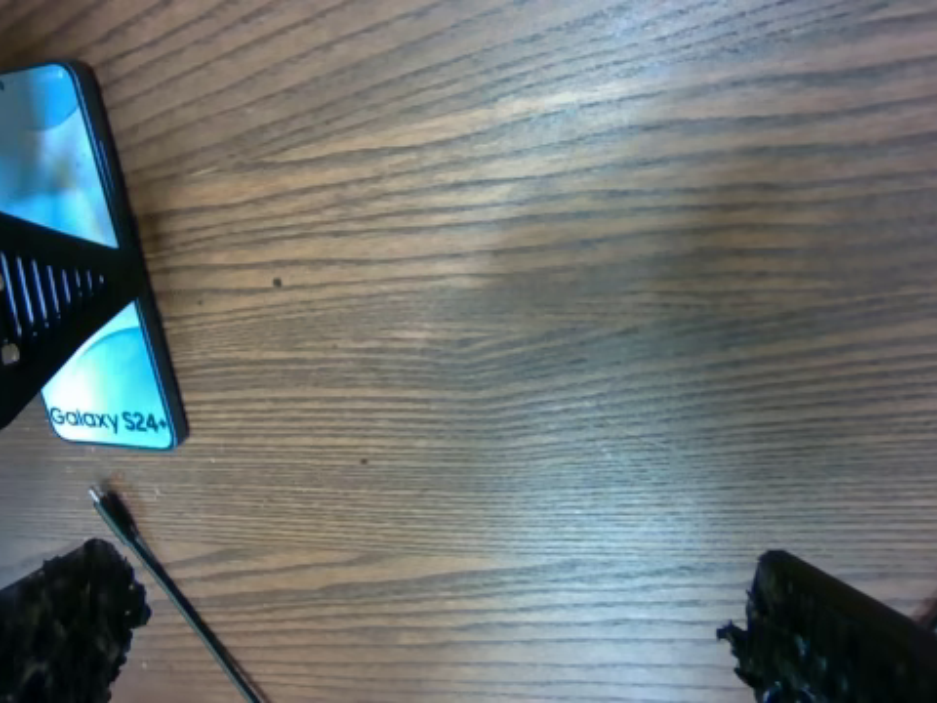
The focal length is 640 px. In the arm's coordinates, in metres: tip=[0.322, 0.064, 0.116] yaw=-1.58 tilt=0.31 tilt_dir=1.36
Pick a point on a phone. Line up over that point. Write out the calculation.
Phone: pixel (24, 116)
Spot straight below the gripper: (562, 324)
Error right in the picture ≈ -0.205 m
Error up in the picture ≈ 0.063 m
Picture right, in the arm's axes = (cos(yaw), sin(yaw)) = (cos(-1.58), sin(-1.58)) = (-0.009, -1.000)
Picture up, in the arm's axes = (-sin(yaw), cos(yaw)) = (1.000, -0.009)
Move = error right × picture right + error up × picture up = -0.205 × (-0.009, -1.000) + 0.063 × (1.000, -0.009) = (0.065, 0.204) m
New position = tip + move = (0.322, 0.064) + (0.065, 0.204) = (0.387, 0.268) m
Length of the move = √(0.065² + 0.204²) = 0.214 m
Lined up before moving (within 0.02 m)? 0.214 ≥ 0.02, so no
